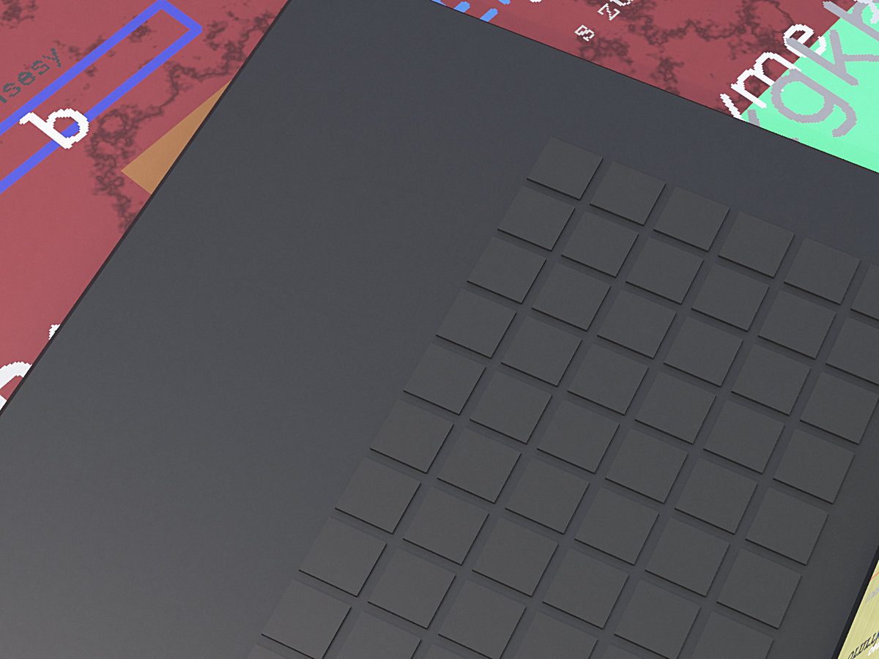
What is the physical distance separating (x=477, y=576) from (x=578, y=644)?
0.099 feet

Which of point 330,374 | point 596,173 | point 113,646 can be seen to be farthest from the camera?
point 596,173

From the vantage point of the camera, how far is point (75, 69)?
601 millimetres

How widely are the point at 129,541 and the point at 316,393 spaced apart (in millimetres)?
62

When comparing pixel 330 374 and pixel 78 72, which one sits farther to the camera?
pixel 78 72

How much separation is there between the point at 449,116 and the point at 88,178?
4.07 inches

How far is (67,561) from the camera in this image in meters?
0.504

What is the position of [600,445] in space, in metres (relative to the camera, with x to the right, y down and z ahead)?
(0.041, 0.030, 0.522)

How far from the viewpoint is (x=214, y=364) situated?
1.754 feet

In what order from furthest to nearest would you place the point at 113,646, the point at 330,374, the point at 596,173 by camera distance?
the point at 596,173 > the point at 330,374 > the point at 113,646

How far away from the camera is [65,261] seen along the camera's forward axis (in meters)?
0.565

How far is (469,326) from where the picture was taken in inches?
21.29

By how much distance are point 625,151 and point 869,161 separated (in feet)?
0.238

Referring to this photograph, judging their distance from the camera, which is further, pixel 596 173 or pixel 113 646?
pixel 596 173

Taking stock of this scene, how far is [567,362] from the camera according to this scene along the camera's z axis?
535mm

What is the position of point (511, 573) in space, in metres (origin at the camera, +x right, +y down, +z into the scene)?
(0.018, 0.060, 0.503)

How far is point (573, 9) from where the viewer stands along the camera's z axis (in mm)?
617

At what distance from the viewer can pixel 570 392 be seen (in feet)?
1.742

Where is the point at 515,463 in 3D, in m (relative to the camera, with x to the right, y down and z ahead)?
(0.019, 0.034, 0.520)

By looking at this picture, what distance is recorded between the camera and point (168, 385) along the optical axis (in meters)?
0.531

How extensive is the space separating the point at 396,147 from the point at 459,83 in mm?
29

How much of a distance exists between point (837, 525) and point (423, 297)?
0.405ft
